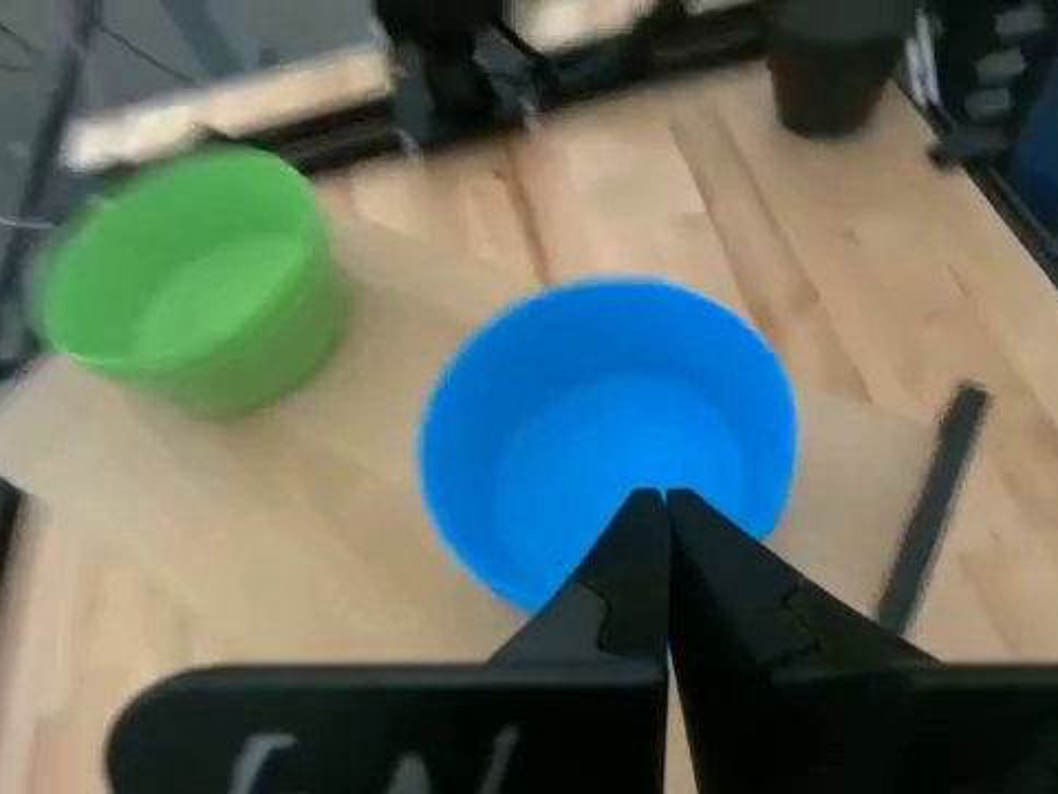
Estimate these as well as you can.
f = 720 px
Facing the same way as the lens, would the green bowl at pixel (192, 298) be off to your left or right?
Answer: Left
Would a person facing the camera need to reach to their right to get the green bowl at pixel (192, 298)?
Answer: Yes
